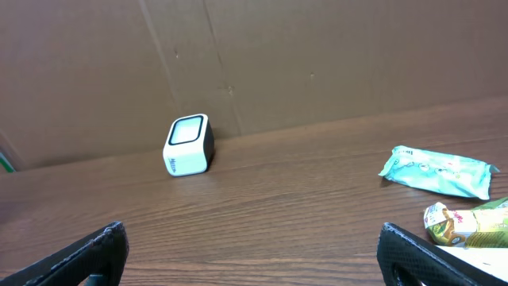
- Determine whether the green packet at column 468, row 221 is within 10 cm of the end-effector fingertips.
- No.
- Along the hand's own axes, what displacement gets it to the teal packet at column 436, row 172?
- 23.5 cm right; 10.0 cm down; 21.1 cm forward.
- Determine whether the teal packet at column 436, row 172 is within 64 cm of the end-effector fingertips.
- Yes.
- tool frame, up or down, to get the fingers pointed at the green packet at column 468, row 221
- Down.
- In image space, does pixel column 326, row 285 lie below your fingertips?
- Yes.
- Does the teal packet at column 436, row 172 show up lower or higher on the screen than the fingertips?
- Higher.
